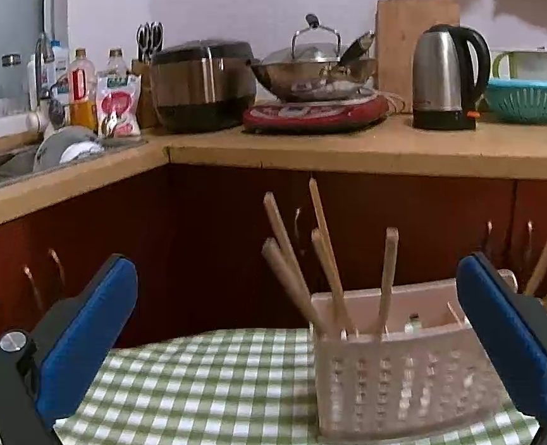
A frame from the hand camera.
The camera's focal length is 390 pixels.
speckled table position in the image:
No speckled table visible.
camera range to the spot at (276, 438) (centimetres):
35
closer one (the spot at (301, 13), the checked tablecloth at (203, 437)):
checked tablecloth at (203, 437)
the spot at (527, 176) → the spot at (245, 414) length (centimetres):
53
